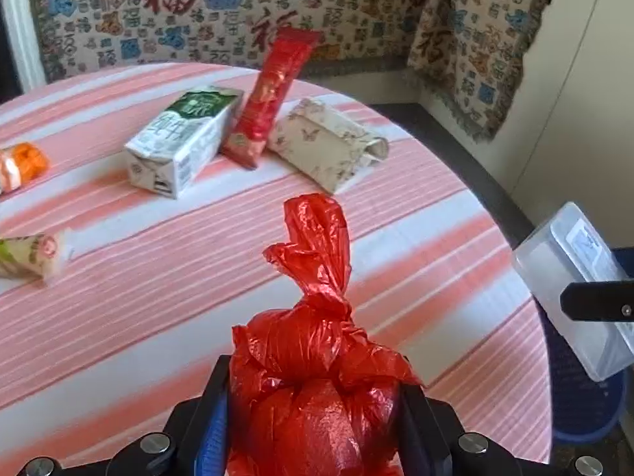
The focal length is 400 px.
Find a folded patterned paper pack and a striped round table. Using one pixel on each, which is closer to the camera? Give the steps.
Folded patterned paper pack: pixel (327, 143), depth ≈ 30.4 cm
Striped round table: pixel (55, 353), depth ≈ 19.6 cm
Comparison: 19.6 < 30.4
Answer: striped round table
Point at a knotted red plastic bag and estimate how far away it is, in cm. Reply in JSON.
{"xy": [322, 458], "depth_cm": 8.7}
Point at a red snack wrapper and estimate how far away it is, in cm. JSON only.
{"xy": [272, 94], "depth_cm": 30.2}
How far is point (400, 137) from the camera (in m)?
0.380
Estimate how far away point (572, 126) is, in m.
0.682
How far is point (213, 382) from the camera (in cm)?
10.2
